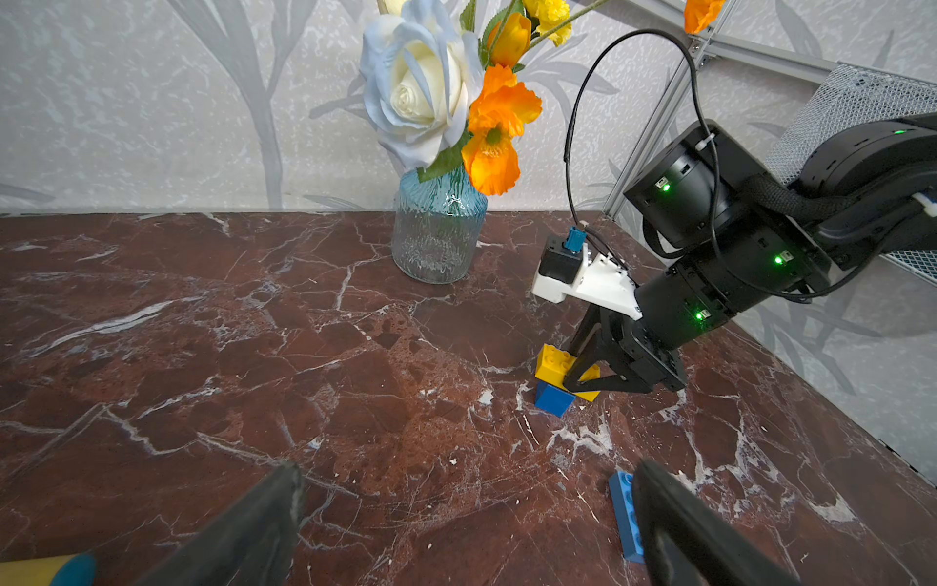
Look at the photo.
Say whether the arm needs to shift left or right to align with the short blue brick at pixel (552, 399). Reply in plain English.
I'm going with right.
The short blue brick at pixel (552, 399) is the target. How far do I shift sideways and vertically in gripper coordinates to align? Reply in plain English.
The gripper should go 9.4 centimeters right and 17.3 centimeters down.
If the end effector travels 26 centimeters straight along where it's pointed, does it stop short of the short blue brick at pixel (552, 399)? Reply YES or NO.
NO
